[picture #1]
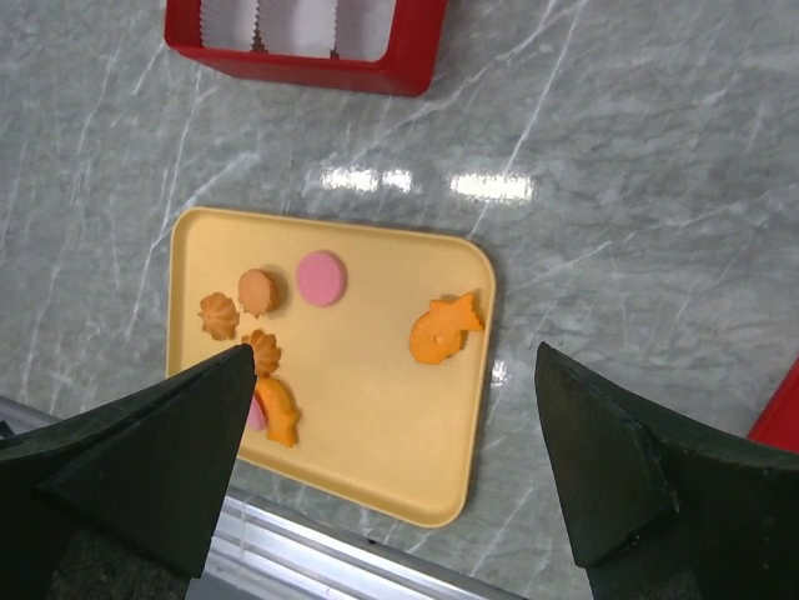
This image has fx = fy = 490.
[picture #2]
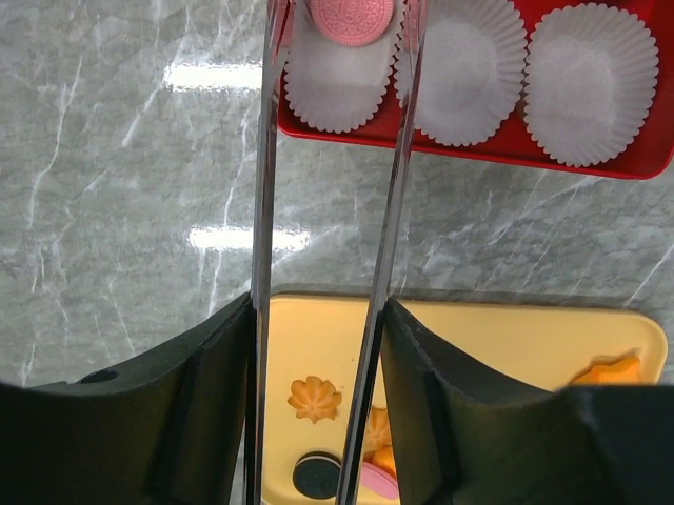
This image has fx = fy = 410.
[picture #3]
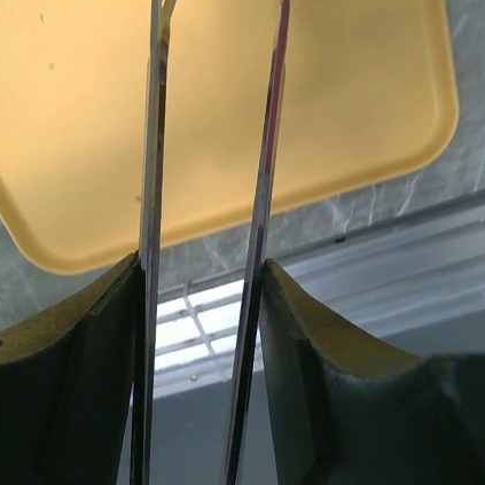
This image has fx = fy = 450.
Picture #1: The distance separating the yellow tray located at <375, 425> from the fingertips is 0.260 metres.
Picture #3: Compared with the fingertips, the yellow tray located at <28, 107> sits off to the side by 0.119 metres left.
